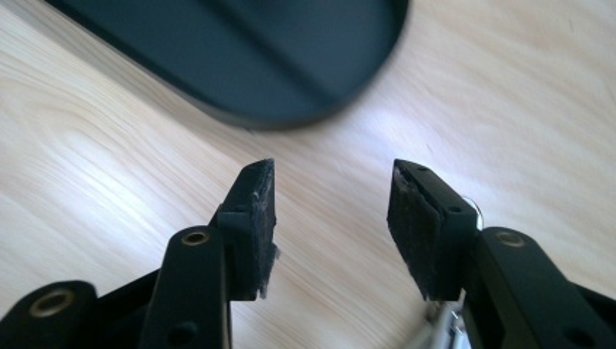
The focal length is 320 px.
The camera is separated from point 189,108 by 19.0cm.
In camera coordinates, point 385,134 has a depth of 19.4cm.
The Euclidean distance from point 452,50 to point 189,108 measures 17.1cm.
In the real scene, point 385,134 and point 512,130 are separated by 8.2cm, point to point.
